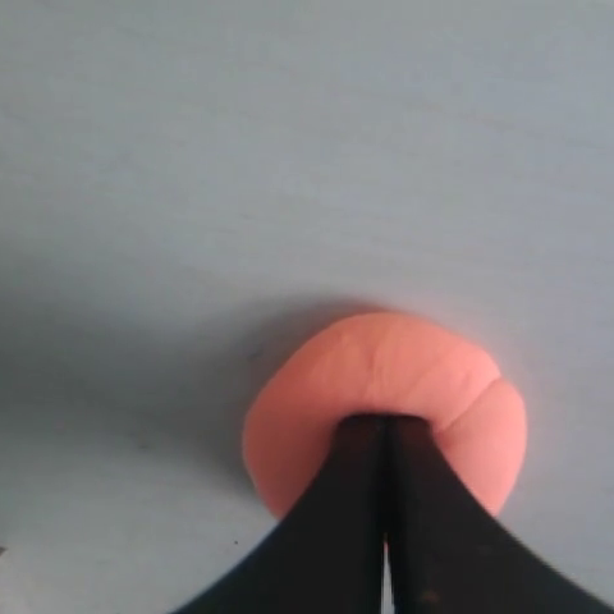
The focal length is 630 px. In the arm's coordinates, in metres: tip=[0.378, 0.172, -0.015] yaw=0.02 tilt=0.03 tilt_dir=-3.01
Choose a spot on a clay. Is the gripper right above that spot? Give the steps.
Clay: at (394, 376)
Spot straight below the gripper: (387, 439)
Offset right in the image: about 0.000 m
Offset up in the image: about 0.019 m
Image right, in the arm's axes = (cos(yaw), sin(yaw)) = (cos(0.02), sin(0.02)) = (1.000, 0.020)
Image up, in the arm's axes = (-sin(yaw), cos(yaw)) = (-0.020, 1.000)
Move = offset right * image right + offset up * image up = 0.000 * (1.000, 0.020) + 0.019 * (-0.020, 1.000) = (0.000, 0.019) m
Goal = tip + move = (0.378, 0.172) + (0.000, 0.019) = (0.378, 0.191) m
Length of the move = sqrt(0.000^2 + 0.019^2) = 0.019 m
Lined up (within 0.02 m)? 0.019 < 0.02, so yes
